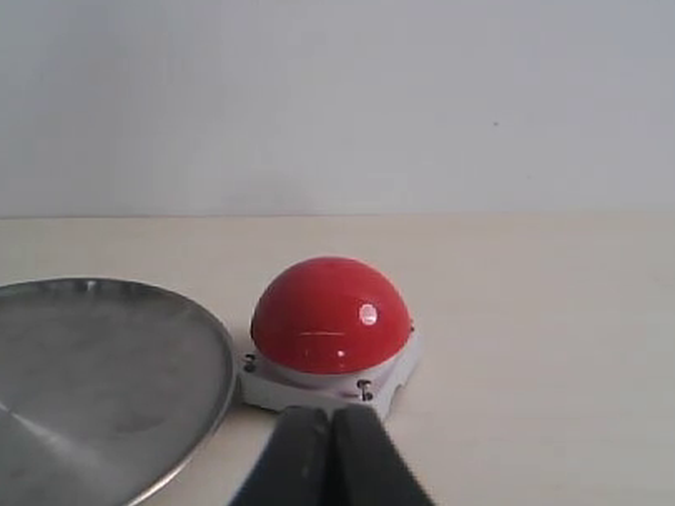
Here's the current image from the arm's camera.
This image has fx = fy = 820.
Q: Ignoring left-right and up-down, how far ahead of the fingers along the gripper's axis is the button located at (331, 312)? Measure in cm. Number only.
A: 31
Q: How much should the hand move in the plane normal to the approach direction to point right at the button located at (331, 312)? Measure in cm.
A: 1 right, then 12 down
